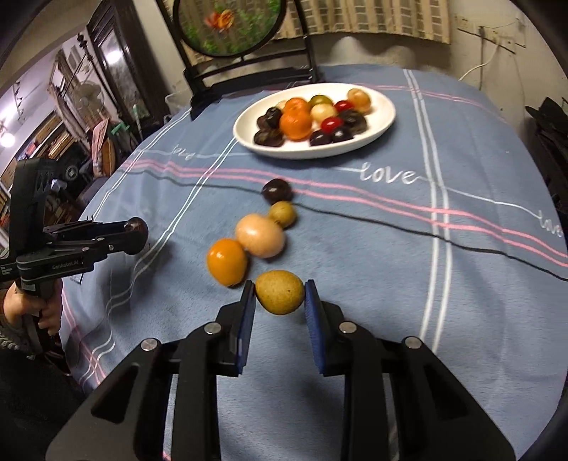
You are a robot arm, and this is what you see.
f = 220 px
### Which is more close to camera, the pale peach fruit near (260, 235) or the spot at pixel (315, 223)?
The pale peach fruit near (260, 235)

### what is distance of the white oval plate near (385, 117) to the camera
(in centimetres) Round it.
26 centimetres

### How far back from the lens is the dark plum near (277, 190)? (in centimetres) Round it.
23 centimetres

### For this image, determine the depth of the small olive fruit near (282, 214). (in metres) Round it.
0.21 metres

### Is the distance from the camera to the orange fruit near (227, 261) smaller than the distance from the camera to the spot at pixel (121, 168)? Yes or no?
Yes

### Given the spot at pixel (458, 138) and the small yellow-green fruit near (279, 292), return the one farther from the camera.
The spot at pixel (458, 138)

